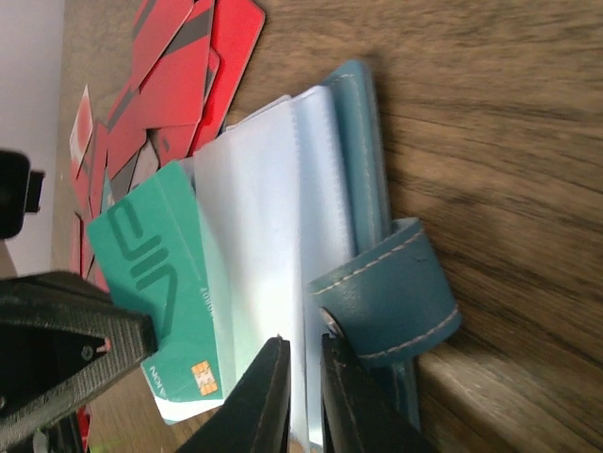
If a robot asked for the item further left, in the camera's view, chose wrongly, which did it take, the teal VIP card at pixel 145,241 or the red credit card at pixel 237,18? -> the red credit card
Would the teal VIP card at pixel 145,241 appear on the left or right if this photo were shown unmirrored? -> left
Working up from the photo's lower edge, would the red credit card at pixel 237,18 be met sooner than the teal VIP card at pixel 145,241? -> no
